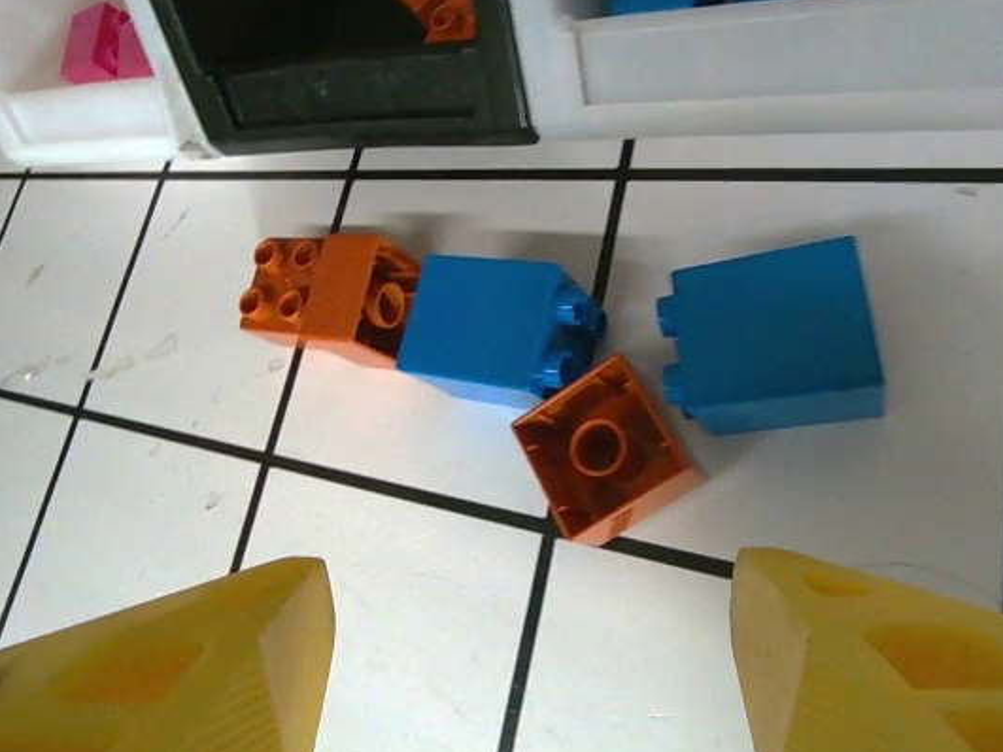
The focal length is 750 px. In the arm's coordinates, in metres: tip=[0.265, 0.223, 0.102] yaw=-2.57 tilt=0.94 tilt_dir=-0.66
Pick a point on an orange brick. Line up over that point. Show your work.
Orange brick: pixel (611, 461)
Spot straight below the gripper: (696, 609)
Offset right in the image: about -0.013 m
Offset up in the image: about 0.032 m
Image right, in the arm's axes = (cos(yaw), sin(yaw)) = (cos(-2.57), sin(-2.57)) = (-0.841, -0.541)
Image up, in the arm's axes = (-sin(yaw), cos(yaw)) = (0.541, -0.841)
Move = offset right * image right + offset up * image up = -0.013 * (-0.841, -0.541) + 0.032 * (0.541, -0.841) = (0.028, -0.020) m
Target = tip + move = (0.265, 0.223) + (0.028, -0.020) = (0.293, 0.203) m
Length of the move = sqrt(0.028^2 + (-0.020)^2) = 0.034 m
Already lined up (within 0.02 m)? 0.034 >= 0.02, so no
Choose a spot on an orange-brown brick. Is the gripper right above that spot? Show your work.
Orange-brown brick: pixel (367, 280)
Spot straight below the gripper: (696, 609)
Offset right in the image: about -0.072 m
Offset up in the image: about 0.084 m
Image right, in the arm's axes = (cos(yaw), sin(yaw)) = (cos(-2.57), sin(-2.57)) = (-0.841, -0.541)
Image up, in the arm's axes = (-sin(yaw), cos(yaw)) = (0.541, -0.841)
Move = offset right * image right + offset up * image up = -0.072 * (-0.841, -0.541) + 0.084 * (0.541, -0.841) = (0.106, -0.032) m
Target = tip + move = (0.265, 0.223) + (0.106, -0.032) = (0.371, 0.191) m
Length of the move = sqrt(0.106^2 + (-0.032)^2) = 0.111 m
Lined up (within 0.02 m)? 0.111 >= 0.02, so no
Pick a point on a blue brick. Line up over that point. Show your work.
Blue brick: pixel (773, 337)
Spot straight below the gripper: (696, 609)
Offset right in the image: about 0.029 m
Offset up in the image: about 0.050 m
Image right, in the arm's axes = (cos(yaw), sin(yaw)) = (cos(-2.57), sin(-2.57)) = (-0.841, -0.541)
Image up, in the arm's axes = (-sin(yaw), cos(yaw)) = (0.541, -0.841)
Move = offset right * image right + offset up * image up = 0.029 * (-0.841, -0.541) + 0.050 * (0.541, -0.841) = (0.003, -0.058) m
Target = tip + move = (0.265, 0.223) + (0.003, -0.058) = (0.268, 0.165) m
Length of the move = sqrt(0.003^2 + (-0.058)^2) = 0.058 m
Already lined up (within 0.02 m)? 0.058 >= 0.02, so no
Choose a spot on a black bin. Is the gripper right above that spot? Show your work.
Black bin: pixel (305, 74)
Spot straight below the gripper: (696, 609)
Offset right in the image: about -0.089 m
Offset up in the image: about 0.149 m
Image right, in the arm's axes = (cos(yaw), sin(yaw)) = (cos(-2.57), sin(-2.57)) = (-0.841, -0.541)
Image up, in the arm's axes = (-sin(yaw), cos(yaw)) = (0.541, -0.841)
Move = offset right * image right + offset up * image up = -0.089 * (-0.841, -0.541) + 0.149 * (0.541, -0.841) = (0.155, -0.077) m
Target = tip + move = (0.265, 0.223) + (0.155, -0.077) = (0.420, 0.146) m
Length of the move = sqrt(0.155^2 + (-0.077)^2) = 0.173 m
Lined up (within 0.02 m)? 0.173 >= 0.02, so no
